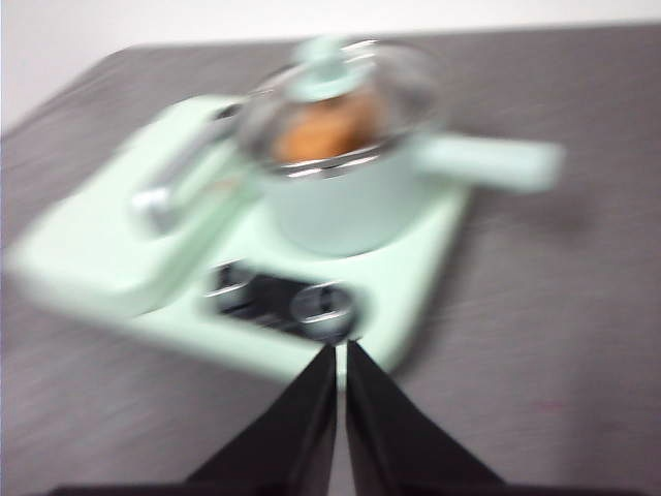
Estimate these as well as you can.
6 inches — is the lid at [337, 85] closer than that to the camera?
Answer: no
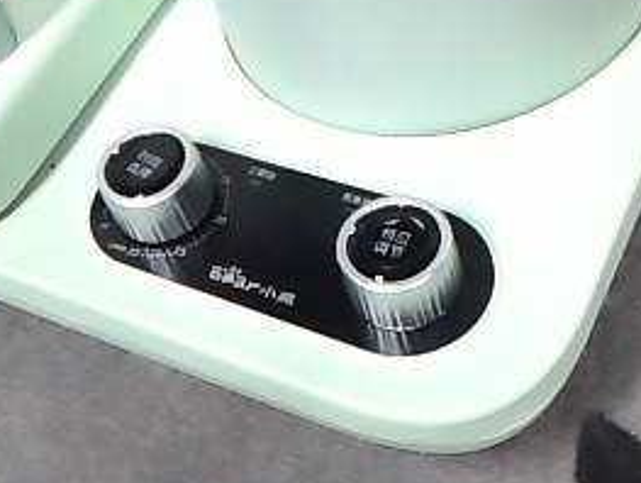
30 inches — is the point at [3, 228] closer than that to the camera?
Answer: yes
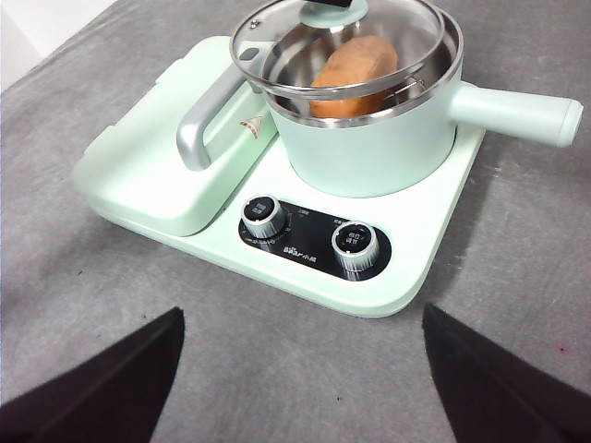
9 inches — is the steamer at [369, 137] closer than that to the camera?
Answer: no
